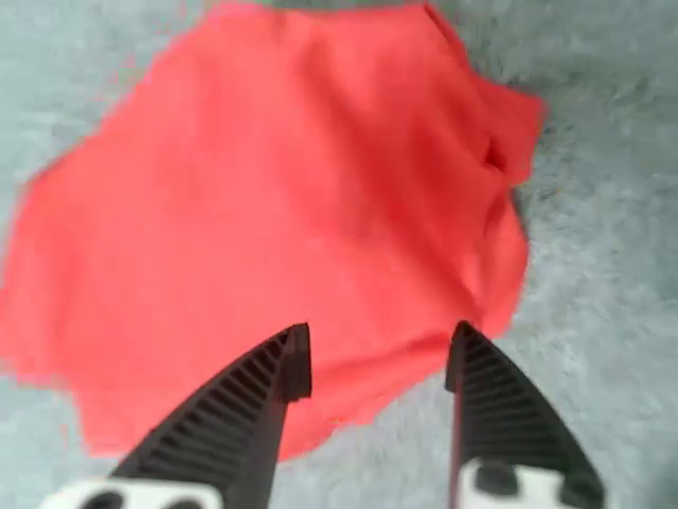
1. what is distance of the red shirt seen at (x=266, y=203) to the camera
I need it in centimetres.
16.1 centimetres.
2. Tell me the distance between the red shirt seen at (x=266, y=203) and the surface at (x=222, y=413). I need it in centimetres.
~8.2 centimetres
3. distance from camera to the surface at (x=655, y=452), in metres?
Around 0.213 metres.
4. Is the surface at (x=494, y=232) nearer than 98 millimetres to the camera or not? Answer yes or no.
no
